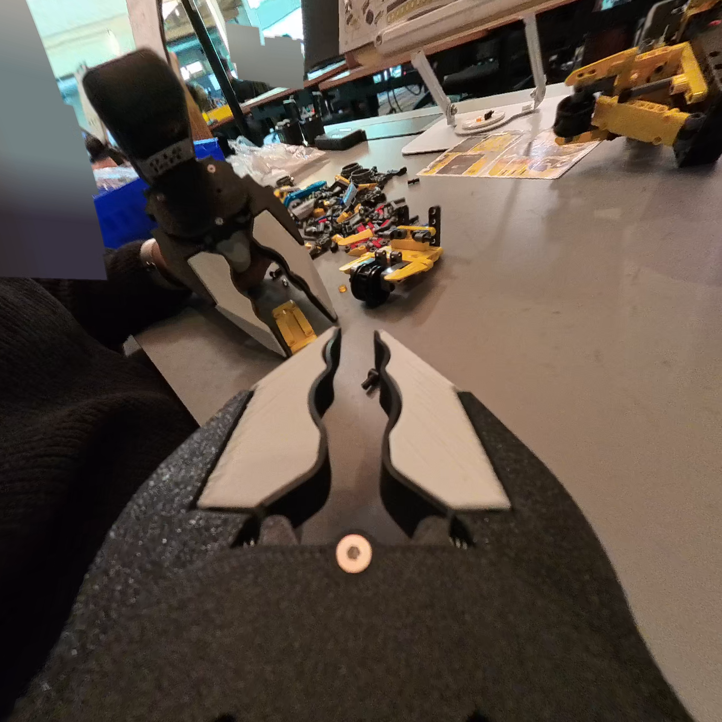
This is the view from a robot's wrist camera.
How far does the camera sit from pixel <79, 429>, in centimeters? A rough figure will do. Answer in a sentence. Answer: In this image, the depth of pixel <79, 429> is roughly 17 cm.
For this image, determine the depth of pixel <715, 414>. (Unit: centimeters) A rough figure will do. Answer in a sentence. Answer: Pixel <715, 414> sits 13 cm from the camera.
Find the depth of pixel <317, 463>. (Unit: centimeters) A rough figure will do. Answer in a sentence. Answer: Pixel <317, 463> appears at a camera distance of 7 cm.
